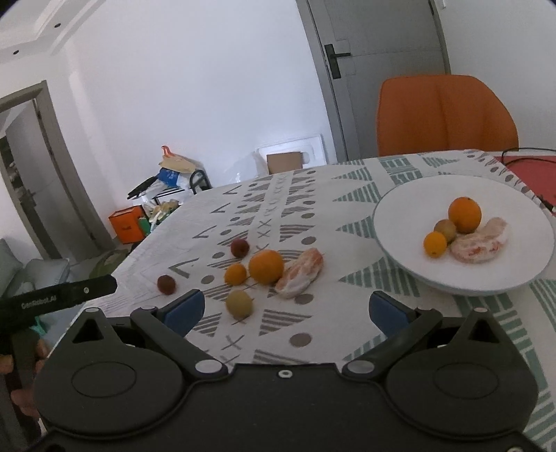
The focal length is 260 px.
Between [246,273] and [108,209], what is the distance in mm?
2740

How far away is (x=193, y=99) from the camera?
5.379ft

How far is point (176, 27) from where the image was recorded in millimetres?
1323

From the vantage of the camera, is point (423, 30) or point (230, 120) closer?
point (423, 30)

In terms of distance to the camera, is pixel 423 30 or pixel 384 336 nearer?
pixel 384 336

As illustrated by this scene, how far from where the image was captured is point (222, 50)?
4.640ft

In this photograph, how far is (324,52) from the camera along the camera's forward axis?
1.324 metres

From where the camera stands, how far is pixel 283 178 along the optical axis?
0.533 meters

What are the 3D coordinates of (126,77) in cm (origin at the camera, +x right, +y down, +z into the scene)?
(-131.6, -125.7, 157.2)

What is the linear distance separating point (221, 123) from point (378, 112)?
1363 mm

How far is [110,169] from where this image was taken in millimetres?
2096

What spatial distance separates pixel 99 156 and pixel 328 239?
2.681 meters

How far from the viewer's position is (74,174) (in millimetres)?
1934

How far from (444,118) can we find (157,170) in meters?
2.115

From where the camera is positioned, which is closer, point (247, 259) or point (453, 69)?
point (247, 259)

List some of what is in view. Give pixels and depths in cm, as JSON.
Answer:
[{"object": "yellowish fruit", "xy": [239, 304], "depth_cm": 24.0}, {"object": "plate", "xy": [400, 209], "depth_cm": 27.9}]

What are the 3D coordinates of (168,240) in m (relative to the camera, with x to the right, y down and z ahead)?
(-0.212, 0.019, 0.437)

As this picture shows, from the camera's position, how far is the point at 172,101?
1.662 m
